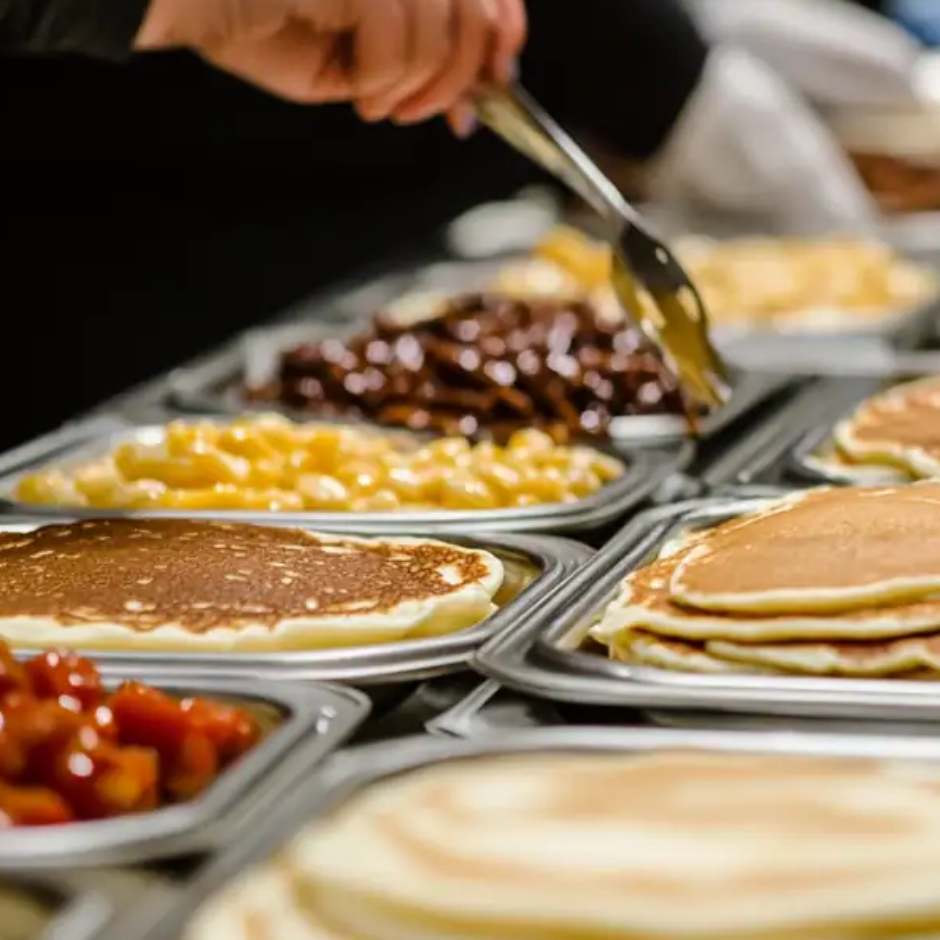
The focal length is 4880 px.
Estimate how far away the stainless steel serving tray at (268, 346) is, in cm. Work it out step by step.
Edges: (174, 370), (755, 411)
True span: about 20.3 cm
Span in pixels = sqrt((755 - 174)^2 + (411 - 370)^2) = 582 px
Depth = focal length * true span / span in pixels = 4880 * 20.3 / 582 = 170.2 cm
